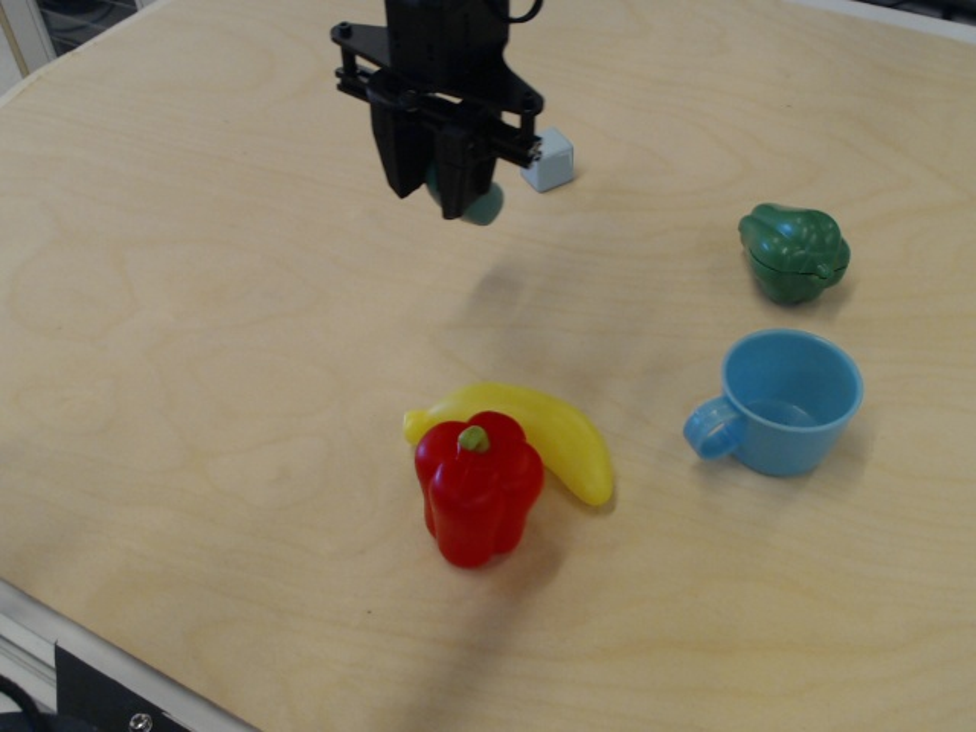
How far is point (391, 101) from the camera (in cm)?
38.7
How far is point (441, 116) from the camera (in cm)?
38.2
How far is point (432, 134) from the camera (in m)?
0.420
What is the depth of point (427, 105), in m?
0.385
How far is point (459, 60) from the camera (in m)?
0.362
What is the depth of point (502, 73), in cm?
36.8
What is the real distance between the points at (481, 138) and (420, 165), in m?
0.054
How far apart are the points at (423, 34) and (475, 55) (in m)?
0.028
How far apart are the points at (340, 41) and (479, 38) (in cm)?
6.2
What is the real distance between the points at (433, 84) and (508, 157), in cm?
4.1
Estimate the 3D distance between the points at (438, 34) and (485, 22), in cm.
2.9
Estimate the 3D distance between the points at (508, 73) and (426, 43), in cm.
3.6
